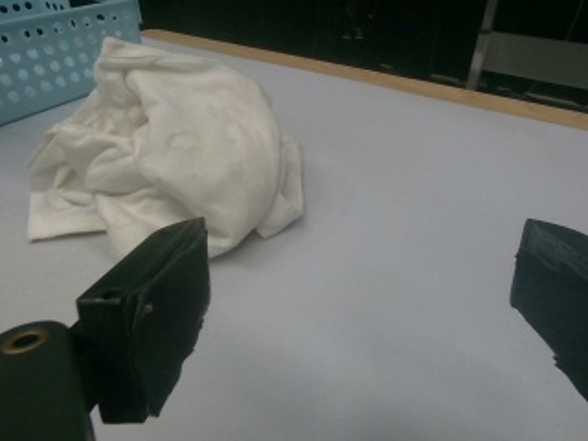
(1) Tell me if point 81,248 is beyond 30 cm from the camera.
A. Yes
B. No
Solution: B.
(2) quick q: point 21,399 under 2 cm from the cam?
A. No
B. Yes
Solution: A.
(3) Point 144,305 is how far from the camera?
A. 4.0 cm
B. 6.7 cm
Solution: B.
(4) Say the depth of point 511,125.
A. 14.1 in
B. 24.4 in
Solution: A.
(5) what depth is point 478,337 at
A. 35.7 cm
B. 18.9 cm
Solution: B.
